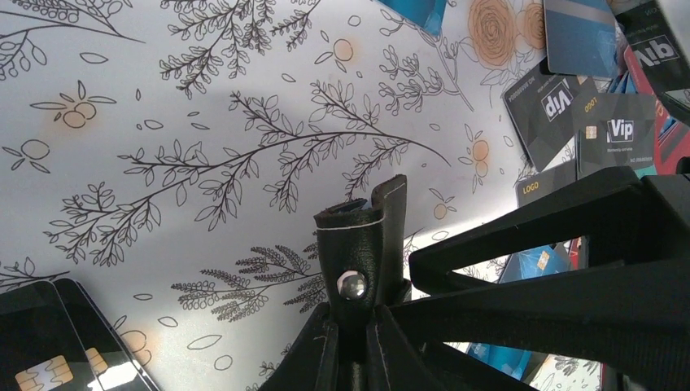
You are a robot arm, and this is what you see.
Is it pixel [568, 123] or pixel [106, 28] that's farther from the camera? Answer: Pixel [568, 123].
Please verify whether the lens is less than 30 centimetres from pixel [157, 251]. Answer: Yes.
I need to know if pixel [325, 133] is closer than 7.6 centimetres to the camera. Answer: No.
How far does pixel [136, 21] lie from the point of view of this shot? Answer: Approx. 10.7 centimetres.
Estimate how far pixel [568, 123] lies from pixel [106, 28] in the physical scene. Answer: Approx. 24.5 centimetres.
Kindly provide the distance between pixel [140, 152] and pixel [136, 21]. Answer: Approx. 4.0 centimetres.
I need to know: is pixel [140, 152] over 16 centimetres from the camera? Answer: No.
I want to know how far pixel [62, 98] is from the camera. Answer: Approx. 10.0 centimetres.
